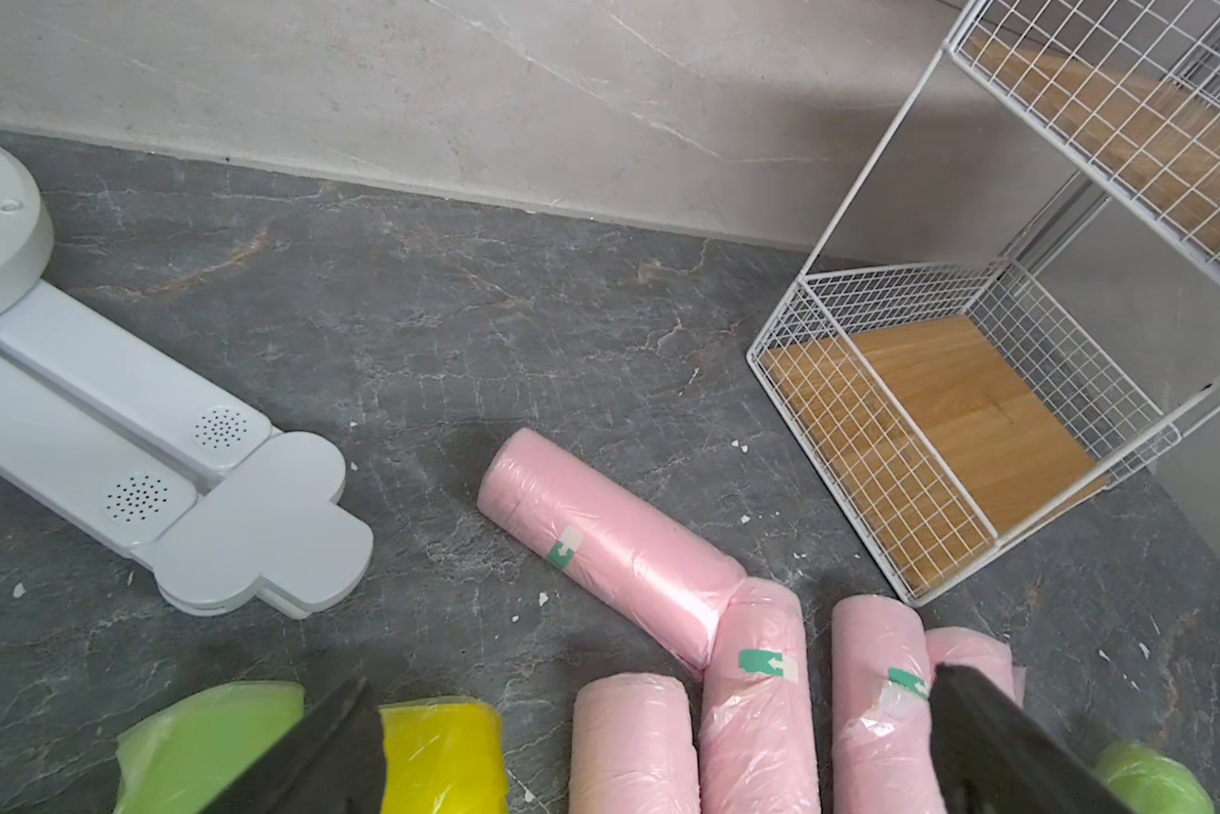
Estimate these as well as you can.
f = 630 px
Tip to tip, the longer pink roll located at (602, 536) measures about 12.6 cm.
